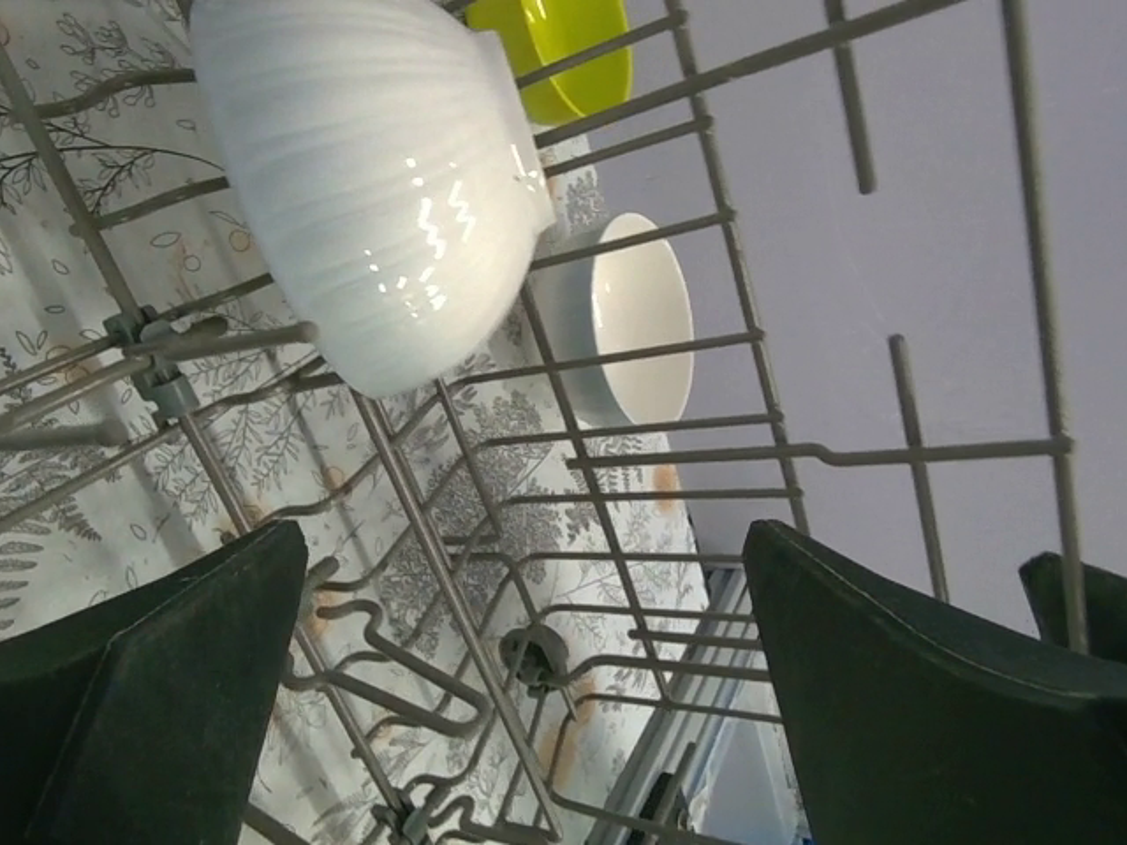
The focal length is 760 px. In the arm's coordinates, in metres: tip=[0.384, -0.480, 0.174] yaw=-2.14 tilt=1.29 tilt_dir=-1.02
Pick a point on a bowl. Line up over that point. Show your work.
Bowl: at (361, 97)
Going straight down, the gripper lands at: (116, 536)
Offset right in the image ≈ -0.022 m (measured parallel to the ground, though from here the point appears right of the landing spot)
Offset up in the image ≈ 0.092 m
Image right, in the arm's axes = (cos(yaw), sin(yaw)) = (cos(-2.14), sin(-2.14)) = (-0.539, -0.842)
Image up, in the arm's axes = (-sin(yaw), cos(yaw)) = (0.842, -0.539)
Move = offset right × image right + offset up × image up = -0.022 × (-0.539, -0.842) + 0.092 × (0.842, -0.539) = (0.089, -0.031) m
Target = tip + move = (0.384, -0.480) + (0.089, -0.031) = (0.473, -0.511) m
Distance to move = √(0.089² + (-0.031)²) = 0.094 m
Already lined up (within 0.02 m)? 0.094 ≥ 0.02, so no
